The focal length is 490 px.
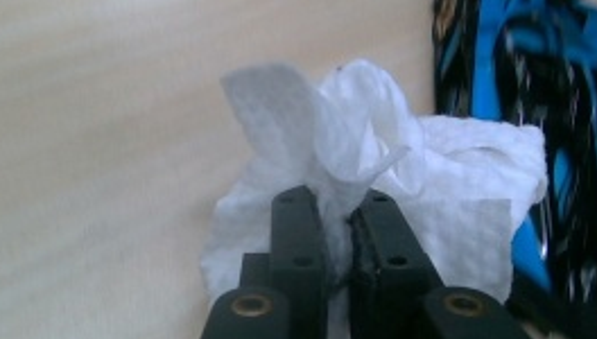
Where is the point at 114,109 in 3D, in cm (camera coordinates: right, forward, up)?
(-5.6, 14.9, 1.8)

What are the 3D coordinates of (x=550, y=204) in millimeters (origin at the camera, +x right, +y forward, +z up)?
(69, 136, -10)

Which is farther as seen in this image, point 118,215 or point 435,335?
point 118,215

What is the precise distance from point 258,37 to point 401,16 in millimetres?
60

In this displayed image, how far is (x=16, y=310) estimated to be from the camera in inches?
4.63

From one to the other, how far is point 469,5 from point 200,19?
0.305 ft

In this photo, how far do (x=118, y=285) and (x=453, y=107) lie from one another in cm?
11.8

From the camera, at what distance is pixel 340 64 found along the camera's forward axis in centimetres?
17.9

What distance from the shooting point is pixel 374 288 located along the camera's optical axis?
0.070 meters

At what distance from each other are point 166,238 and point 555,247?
10.5 centimetres

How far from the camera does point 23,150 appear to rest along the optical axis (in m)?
0.137

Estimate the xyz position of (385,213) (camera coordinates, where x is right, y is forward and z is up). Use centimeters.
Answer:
(1.5, 8.4, -0.8)

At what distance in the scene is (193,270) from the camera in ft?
0.435

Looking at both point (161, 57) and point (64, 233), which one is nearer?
point (64, 233)

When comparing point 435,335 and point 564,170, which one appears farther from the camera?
point 564,170

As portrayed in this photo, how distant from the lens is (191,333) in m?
0.125

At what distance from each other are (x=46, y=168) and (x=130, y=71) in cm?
4.1

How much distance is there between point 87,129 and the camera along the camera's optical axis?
144 millimetres

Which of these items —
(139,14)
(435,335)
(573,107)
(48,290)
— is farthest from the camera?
(139,14)

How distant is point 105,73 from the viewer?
155 mm

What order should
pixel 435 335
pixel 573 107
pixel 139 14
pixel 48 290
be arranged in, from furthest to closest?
pixel 139 14
pixel 573 107
pixel 48 290
pixel 435 335

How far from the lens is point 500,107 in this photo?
152 millimetres
